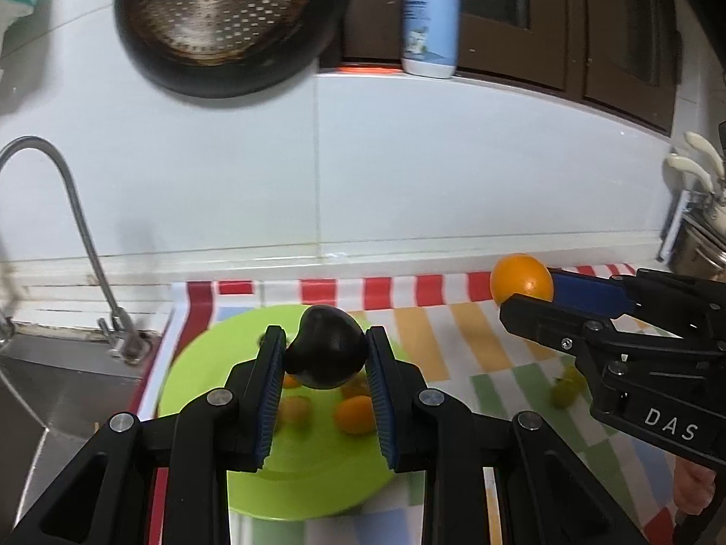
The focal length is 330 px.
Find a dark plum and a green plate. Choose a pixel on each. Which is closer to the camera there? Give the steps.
Dark plum: at (327, 353), depth ≈ 10.9 cm
Green plate: at (307, 489), depth ≈ 18.6 cm
Compare the depths: 10.9 < 18.6
Closer: dark plum
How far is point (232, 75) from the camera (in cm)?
25.2
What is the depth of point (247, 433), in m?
0.071
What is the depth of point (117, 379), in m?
0.293
